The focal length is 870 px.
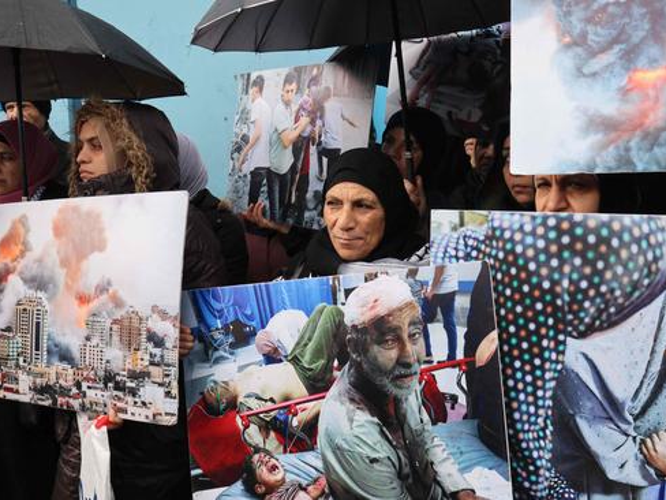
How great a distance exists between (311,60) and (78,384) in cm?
286

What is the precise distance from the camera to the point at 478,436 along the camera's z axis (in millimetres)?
1930

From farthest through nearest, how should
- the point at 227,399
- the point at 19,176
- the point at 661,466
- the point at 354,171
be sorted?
the point at 19,176 > the point at 354,171 > the point at 227,399 > the point at 661,466

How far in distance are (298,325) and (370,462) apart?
0.36 meters

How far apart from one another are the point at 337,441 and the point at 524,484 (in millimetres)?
440

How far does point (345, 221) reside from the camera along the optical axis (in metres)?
2.63

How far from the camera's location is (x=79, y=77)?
358 centimetres

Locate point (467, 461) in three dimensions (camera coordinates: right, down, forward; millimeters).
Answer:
(303, 475, 1940)

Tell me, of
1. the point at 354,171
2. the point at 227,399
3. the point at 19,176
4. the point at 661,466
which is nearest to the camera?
the point at 661,466

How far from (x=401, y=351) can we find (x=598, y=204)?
702 millimetres

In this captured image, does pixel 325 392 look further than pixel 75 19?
No

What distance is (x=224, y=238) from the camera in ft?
11.5

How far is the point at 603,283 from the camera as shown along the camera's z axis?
6.02 feet

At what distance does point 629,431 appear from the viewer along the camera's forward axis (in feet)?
5.91

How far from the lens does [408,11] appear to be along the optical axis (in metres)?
3.54

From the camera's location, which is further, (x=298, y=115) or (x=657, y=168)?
(x=298, y=115)

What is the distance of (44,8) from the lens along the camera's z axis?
2.78 m

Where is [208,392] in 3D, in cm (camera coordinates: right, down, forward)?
(-31, 36, 217)

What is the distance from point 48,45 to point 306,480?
1544 millimetres

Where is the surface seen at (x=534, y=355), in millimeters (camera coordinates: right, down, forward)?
(454, 238, 1936)

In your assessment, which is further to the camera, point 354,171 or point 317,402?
point 354,171

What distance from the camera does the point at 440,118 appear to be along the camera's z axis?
3611mm

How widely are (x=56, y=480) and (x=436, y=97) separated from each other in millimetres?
2080
